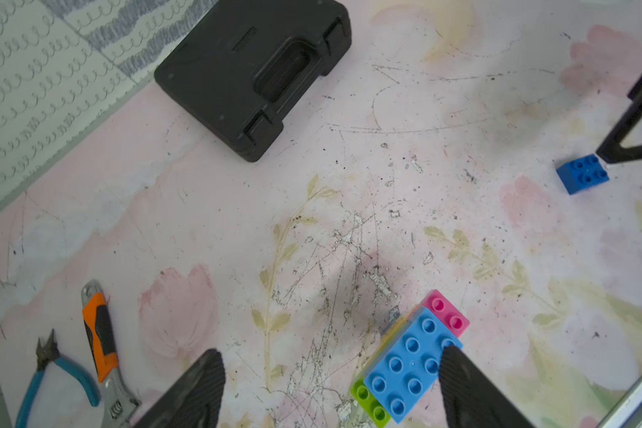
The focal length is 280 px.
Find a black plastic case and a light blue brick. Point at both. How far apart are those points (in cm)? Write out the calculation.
Black plastic case: at (271, 38), depth ≈ 37.7 cm
Light blue brick: at (403, 372), depth ≈ 18.4 cm
Offset across the image ≈ 33.3 cm
Depth offset = 37.7 − 18.4 = 19.3 cm
Straight-line distance = √(offset across the image² + depth offset²) = √(33.3² + 19.3²) = 38.5 cm
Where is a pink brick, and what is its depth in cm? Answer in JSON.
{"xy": [440, 306], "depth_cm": 21.0}
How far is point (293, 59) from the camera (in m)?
0.39
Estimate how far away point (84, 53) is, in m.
0.43
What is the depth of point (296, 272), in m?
0.35
